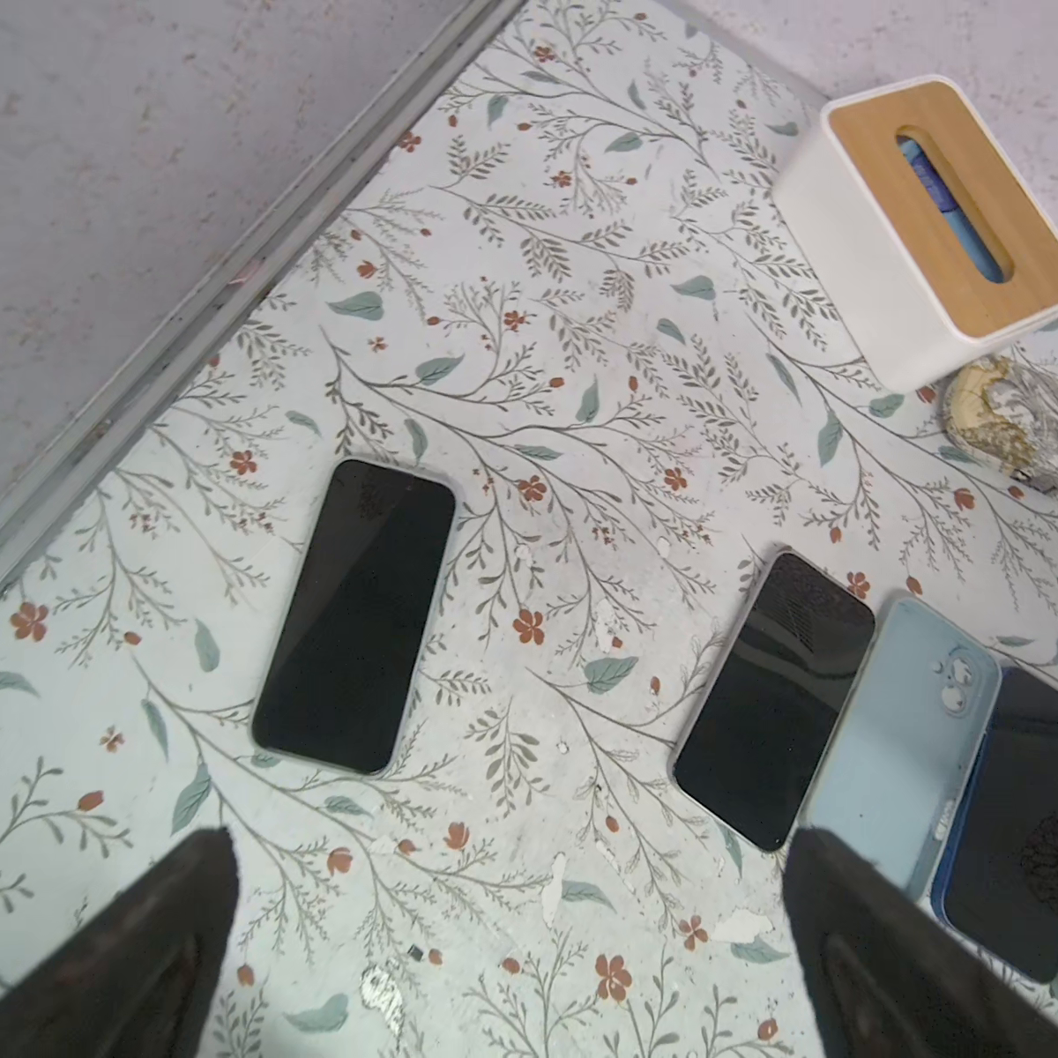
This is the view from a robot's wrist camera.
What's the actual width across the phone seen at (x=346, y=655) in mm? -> Roughly 68 mm.
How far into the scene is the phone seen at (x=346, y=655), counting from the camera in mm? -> Roughly 297 mm.
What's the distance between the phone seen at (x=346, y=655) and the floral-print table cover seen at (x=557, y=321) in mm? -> Roughly 229 mm.
